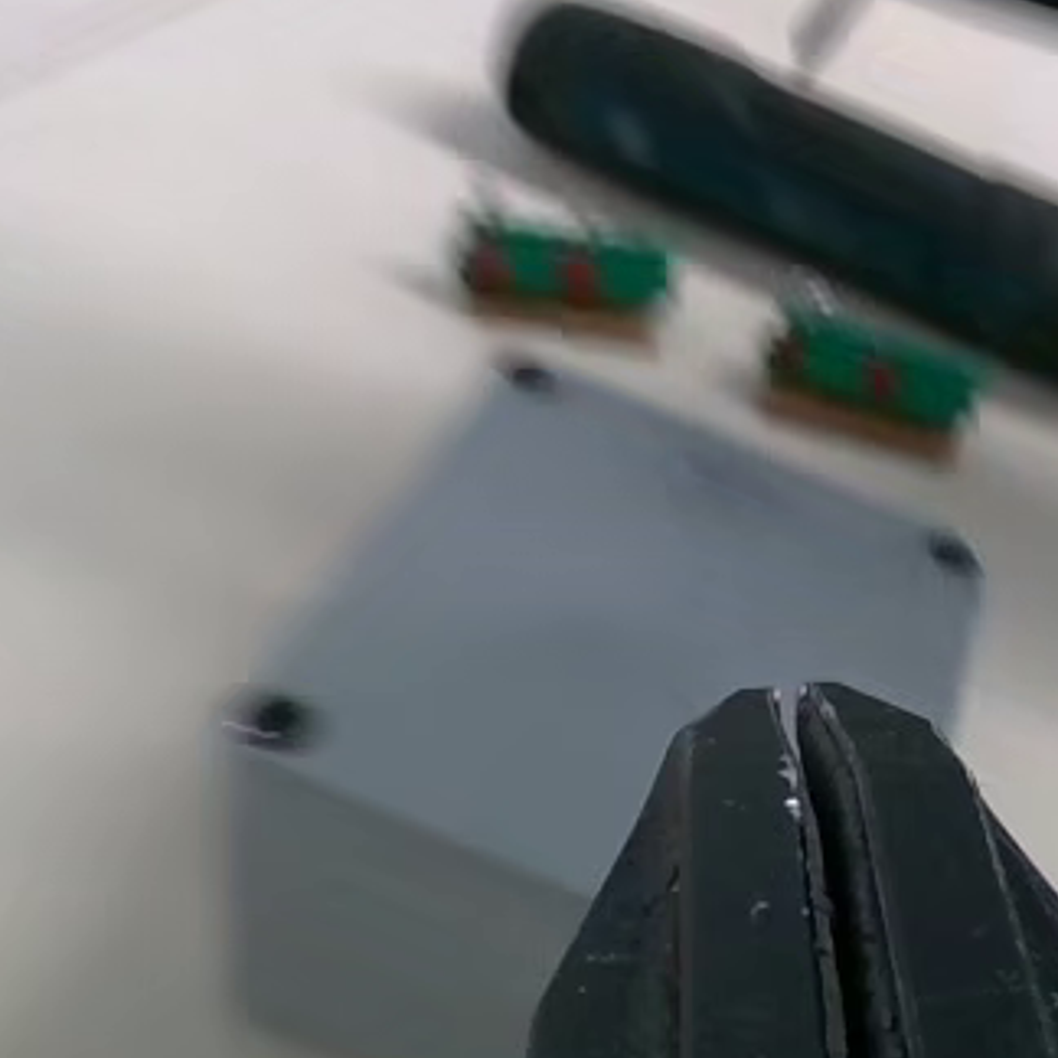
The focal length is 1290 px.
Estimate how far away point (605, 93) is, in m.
0.303
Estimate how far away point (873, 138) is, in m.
0.303
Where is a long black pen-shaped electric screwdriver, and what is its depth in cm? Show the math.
Position in the image: (847, 191)
Edge pixels: (930, 324), (994, 177)
Size in the image = √((994 − 930)² + (324 − 177)²) = 160 px
True size ≈ 3.7 cm
Distance = focal length × true size / size in the image = 1290 × 3.7 / 160 = 29.8 cm
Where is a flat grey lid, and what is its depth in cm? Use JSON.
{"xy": [599, 615], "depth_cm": 15.2}
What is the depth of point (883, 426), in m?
0.282
